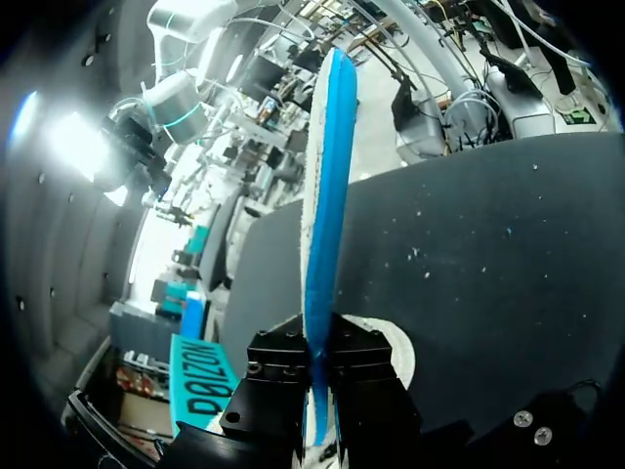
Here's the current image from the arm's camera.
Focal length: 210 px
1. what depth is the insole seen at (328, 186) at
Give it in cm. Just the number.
6
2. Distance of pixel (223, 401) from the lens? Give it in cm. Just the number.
26
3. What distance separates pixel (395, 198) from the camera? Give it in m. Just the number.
0.21
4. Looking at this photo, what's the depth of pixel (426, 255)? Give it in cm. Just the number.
16
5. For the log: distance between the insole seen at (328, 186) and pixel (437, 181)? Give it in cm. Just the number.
16
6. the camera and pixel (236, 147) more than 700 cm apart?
No
